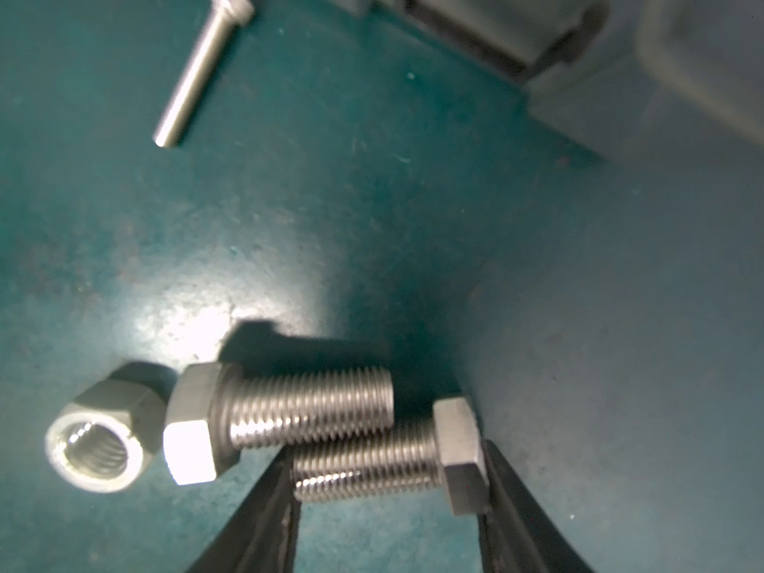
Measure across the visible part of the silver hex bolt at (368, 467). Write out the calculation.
Physical size ≈ 4.5 cm
Endpoints: (292, 477), (482, 453)
Size in the image = √((482 − 292)² + (477 − 453)²) = 192 px
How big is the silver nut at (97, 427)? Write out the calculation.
Physical size ≈ 2.3 cm
Endpoints: (68, 404), (147, 465)
Size in the image = √((147 − 68)² + (465 − 404)²) = 100 px
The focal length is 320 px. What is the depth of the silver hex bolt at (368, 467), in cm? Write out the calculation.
Distance from the camera = focal length × physical size ÷ size in the image = 320 × 4.5 ÷ 192 = 7.5 cm
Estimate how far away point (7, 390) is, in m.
0.088
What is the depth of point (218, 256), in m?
0.081
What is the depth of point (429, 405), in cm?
9.2
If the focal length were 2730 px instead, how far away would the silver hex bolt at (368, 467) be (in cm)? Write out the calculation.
Distance from the camera = focal length × physical size ÷ size in the image = 2730 × 4.5 ÷ 192 = 64.0 cm
